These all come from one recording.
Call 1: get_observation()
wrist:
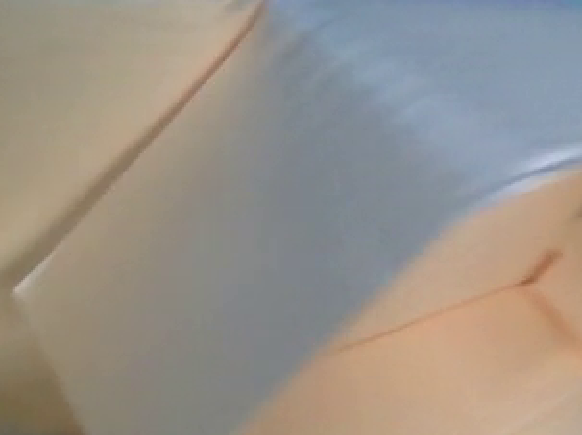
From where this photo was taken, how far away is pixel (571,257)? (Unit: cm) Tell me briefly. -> Maybe 21.9 cm.
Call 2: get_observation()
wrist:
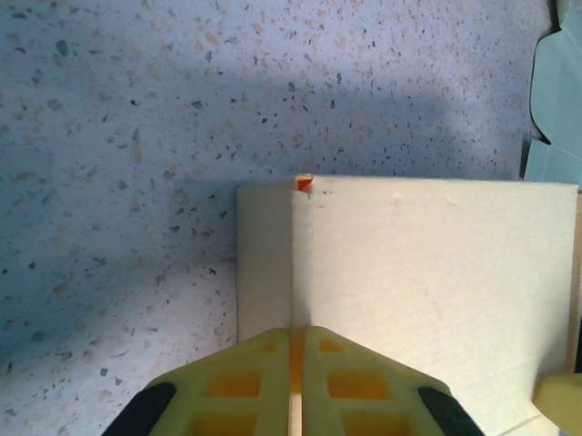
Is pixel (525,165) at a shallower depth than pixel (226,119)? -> nope
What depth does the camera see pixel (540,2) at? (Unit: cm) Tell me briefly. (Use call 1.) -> Estimated at 30.7 cm.
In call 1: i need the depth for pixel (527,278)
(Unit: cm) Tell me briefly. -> Depth: 23.0 cm.
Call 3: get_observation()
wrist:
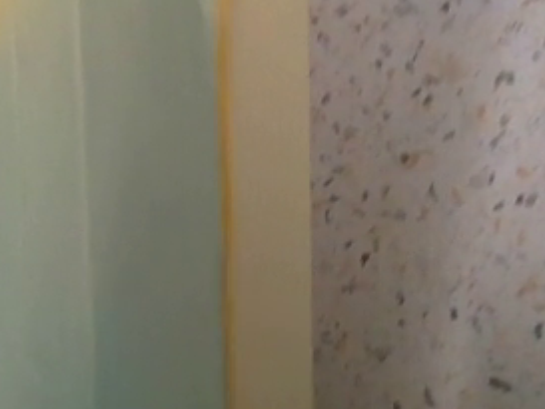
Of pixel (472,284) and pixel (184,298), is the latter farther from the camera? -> nope
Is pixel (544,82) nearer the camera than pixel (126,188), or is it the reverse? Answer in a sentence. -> Pixel (126,188) is nearer the lens.
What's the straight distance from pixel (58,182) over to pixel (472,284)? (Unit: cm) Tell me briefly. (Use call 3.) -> Around 8.9 cm, point to point.
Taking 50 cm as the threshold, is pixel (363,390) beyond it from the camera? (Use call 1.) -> nope
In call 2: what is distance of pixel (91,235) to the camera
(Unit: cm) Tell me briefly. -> Around 9.3 cm.
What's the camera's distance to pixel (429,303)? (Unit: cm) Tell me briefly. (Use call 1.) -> Roughly 21.1 cm from the viewpoint.
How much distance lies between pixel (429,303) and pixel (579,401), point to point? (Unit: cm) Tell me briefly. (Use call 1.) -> Roughly 5.8 cm in a straight line.
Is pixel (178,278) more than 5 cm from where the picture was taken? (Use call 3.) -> yep
